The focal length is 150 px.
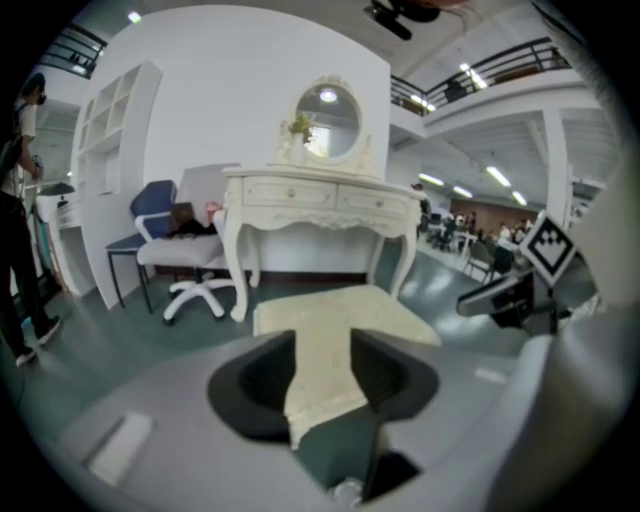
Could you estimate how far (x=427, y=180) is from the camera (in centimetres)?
427.8

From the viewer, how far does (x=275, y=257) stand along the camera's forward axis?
1104 millimetres

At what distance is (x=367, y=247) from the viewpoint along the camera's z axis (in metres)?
1.183

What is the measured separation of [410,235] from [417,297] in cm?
71.4

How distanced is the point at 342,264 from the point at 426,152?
4247 millimetres

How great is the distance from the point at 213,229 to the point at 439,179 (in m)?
6.509

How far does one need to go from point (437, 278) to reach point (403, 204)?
1.467 meters

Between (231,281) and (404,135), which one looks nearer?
(231,281)

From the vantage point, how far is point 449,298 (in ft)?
3.779

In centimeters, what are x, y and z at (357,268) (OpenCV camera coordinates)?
(31.1, 9.8, 124.2)

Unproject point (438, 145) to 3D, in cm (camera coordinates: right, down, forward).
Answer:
(266.4, -252.5, 239.9)

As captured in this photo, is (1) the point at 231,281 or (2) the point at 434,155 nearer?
(1) the point at 231,281

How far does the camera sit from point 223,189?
0.810m

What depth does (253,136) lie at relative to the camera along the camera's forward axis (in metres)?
0.775

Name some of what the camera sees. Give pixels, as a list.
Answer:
- oval mirror (327,121)

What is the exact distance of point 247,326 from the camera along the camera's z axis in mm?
707

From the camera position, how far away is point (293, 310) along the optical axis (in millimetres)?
301

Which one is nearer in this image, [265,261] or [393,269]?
[265,261]
